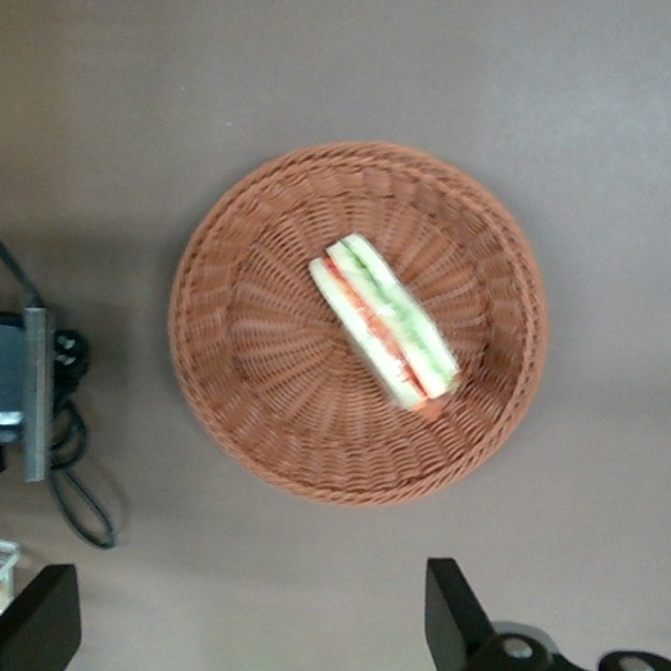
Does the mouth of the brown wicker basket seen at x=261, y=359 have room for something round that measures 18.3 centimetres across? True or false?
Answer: True.
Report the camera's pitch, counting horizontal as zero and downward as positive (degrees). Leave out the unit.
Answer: 73
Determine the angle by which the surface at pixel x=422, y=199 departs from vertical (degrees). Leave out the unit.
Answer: 28
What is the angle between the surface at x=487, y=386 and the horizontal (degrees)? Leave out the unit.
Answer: 60
